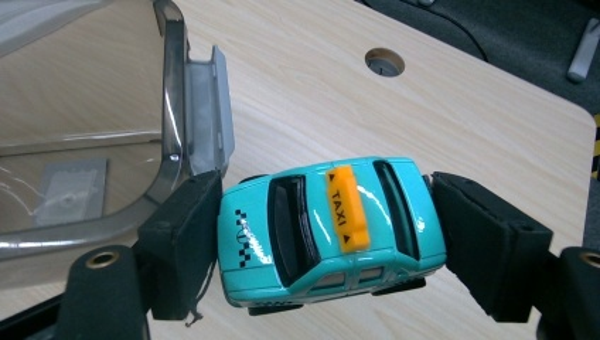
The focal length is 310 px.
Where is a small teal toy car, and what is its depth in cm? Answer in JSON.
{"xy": [330, 235], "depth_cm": 7.2}
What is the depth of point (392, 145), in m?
0.316
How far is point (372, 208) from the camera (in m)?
0.075
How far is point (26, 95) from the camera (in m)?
0.297
